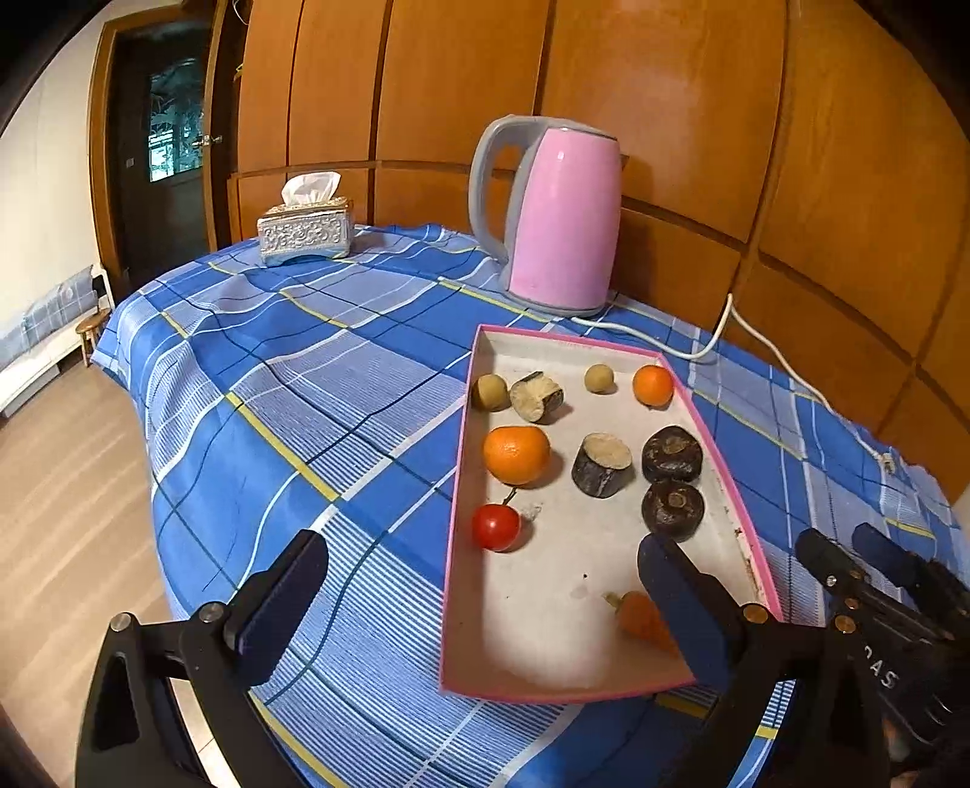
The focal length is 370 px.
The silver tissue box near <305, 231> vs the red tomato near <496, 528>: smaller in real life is the red tomato.
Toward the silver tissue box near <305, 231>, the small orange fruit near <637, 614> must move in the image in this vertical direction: up.
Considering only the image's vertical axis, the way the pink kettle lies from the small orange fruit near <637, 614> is up.
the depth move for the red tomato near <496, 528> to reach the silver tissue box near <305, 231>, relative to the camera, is farther
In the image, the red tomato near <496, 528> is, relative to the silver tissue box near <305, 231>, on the right.
